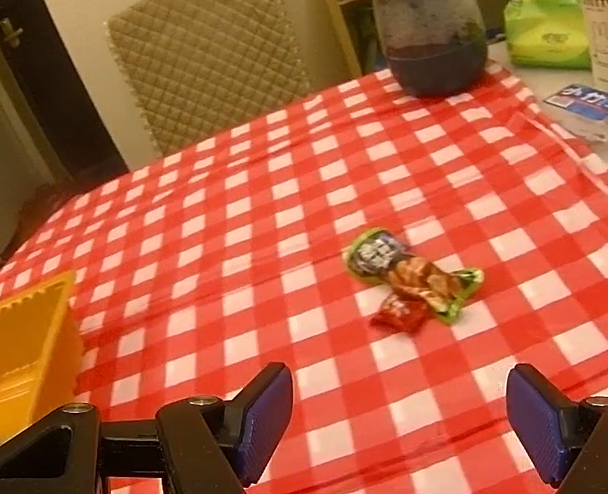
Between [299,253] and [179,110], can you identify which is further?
[179,110]

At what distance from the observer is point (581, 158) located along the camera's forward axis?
44.4 cm

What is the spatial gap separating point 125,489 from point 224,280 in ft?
0.697

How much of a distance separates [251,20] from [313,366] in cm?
108.9

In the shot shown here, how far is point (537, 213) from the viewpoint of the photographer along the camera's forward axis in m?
0.422

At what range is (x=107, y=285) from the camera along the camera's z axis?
1.969 feet

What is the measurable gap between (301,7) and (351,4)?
0.370 m

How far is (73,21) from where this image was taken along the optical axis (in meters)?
1.454

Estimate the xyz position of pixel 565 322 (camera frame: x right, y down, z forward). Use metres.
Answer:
(0.165, 0.050, 0.333)

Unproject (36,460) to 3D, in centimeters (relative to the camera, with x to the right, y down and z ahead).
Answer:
(-4.4, 3.3, 7.9)

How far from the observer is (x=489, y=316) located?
0.364m

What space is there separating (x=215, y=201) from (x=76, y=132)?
305.5cm

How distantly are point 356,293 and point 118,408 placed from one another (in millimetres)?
218

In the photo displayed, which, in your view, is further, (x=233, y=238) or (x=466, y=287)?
(x=233, y=238)

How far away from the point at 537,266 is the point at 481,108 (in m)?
0.274

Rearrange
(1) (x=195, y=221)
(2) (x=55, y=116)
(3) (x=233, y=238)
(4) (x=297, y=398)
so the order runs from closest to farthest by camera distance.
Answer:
(4) (x=297, y=398) → (3) (x=233, y=238) → (1) (x=195, y=221) → (2) (x=55, y=116)

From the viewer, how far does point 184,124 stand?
1382mm

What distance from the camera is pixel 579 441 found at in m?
0.084

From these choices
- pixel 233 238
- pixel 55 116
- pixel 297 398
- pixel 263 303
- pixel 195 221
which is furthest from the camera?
pixel 55 116

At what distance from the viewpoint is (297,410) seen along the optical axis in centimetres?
36.8

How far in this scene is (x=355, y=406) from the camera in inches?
13.88

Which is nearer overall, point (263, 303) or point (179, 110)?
point (263, 303)

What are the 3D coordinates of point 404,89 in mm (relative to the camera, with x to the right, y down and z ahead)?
(122, -197, 683)
